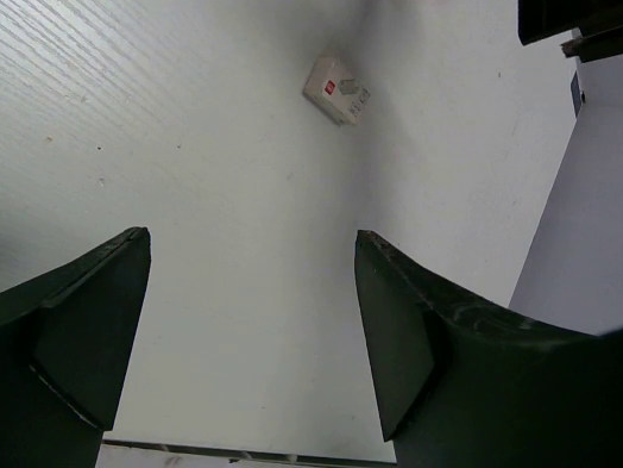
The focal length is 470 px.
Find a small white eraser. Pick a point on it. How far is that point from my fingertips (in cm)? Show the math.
Where the fingertips would meet: at (250, 239), depth ≈ 14.9 cm
Small white eraser: at (332, 87), depth ≈ 33.2 cm
Ahead = object depth - fingertip depth = 33.2 - 14.9 = 18.3 cm
Right of the fingertips ≈ 5.2 cm
Down from the fingertips ≈ -8.7 cm
Distance = sqrt(ahead^2 + right^2 + down^2) = sqrt(18.3^2 + 5.2^2 + (-8.7)^2) = 20.9 cm
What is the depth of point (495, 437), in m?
0.062
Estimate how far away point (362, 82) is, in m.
0.379
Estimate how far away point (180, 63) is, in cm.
26.1
